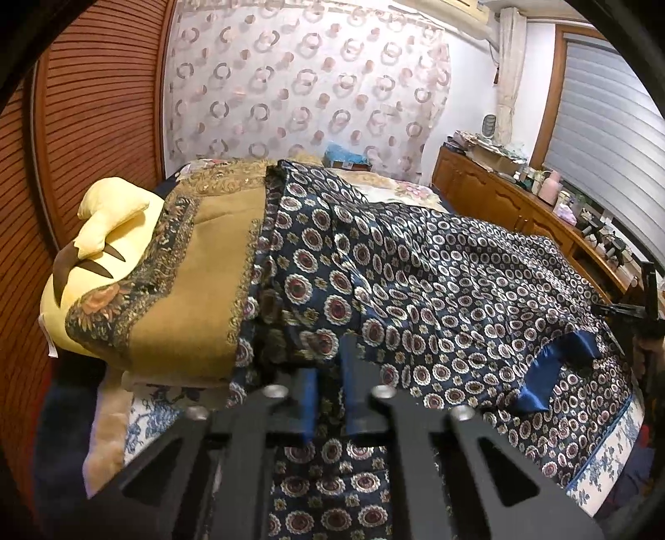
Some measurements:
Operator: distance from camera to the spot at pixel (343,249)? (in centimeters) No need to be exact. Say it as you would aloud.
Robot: Sixteen centimetres.
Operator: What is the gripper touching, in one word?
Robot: Fabric
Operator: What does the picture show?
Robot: A dark patterned satiny cloth and a gold cloth are spread on a bed beside a yellow plush item, with a cluttered wooden cabinet and a window behind, and black gripper jaws in the foreground.
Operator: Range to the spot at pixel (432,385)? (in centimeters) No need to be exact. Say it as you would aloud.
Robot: Sixteen centimetres.
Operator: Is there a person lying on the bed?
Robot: No, nobody is there.
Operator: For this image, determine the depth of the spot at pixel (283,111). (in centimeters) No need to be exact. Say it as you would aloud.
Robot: One hundred sixty-three centimetres.
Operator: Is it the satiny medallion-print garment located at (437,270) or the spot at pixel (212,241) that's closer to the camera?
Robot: The spot at pixel (212,241).
